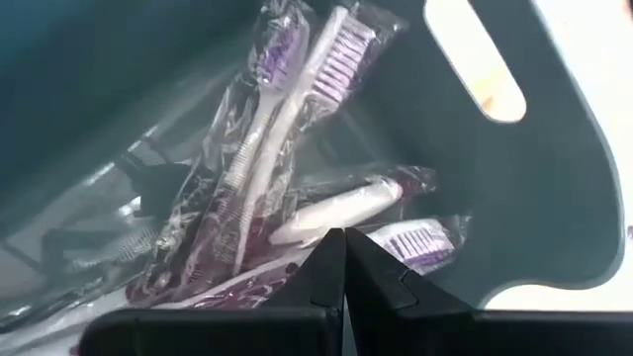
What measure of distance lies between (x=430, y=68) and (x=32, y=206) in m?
0.128

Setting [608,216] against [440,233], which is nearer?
[608,216]

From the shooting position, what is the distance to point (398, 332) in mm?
57

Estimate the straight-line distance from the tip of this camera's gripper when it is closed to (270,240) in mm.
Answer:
28

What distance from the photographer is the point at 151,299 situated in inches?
4.06

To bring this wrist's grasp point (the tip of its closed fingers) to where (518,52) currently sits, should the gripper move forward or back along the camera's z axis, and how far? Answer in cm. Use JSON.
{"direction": "back", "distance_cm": 2.2}

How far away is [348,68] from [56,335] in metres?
0.121

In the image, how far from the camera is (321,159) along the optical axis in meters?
0.133

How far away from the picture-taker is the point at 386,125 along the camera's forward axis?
0.130 m

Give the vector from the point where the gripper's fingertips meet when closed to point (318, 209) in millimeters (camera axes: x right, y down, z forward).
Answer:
(-10, -8, 14)

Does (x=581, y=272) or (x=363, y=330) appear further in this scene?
(x=581, y=272)

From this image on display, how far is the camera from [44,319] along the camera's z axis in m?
0.093

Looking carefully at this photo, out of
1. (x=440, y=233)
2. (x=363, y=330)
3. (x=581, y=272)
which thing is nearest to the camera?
(x=363, y=330)

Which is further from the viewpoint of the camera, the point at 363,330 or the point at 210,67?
the point at 210,67

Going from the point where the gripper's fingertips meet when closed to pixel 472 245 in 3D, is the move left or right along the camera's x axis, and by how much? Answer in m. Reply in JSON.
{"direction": "right", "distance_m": 0.050}

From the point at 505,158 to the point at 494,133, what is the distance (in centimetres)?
1.0

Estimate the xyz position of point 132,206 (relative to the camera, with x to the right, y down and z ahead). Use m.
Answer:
(-0.061, 0.008, 0.104)

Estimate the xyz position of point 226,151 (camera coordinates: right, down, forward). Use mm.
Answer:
(-31, -10, 110)

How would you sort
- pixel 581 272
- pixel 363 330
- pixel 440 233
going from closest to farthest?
pixel 363 330
pixel 581 272
pixel 440 233

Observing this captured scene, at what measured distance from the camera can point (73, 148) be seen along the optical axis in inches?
3.65

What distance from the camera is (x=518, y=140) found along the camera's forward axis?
4.00 inches

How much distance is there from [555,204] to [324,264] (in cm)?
8.0

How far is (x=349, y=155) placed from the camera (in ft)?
0.443

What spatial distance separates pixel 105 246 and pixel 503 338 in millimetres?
109

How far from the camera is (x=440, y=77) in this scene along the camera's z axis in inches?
4.12

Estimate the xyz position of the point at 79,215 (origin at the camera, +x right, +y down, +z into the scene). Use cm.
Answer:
(-7.3, 1.0, 9.7)

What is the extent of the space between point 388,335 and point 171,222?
0.079 metres
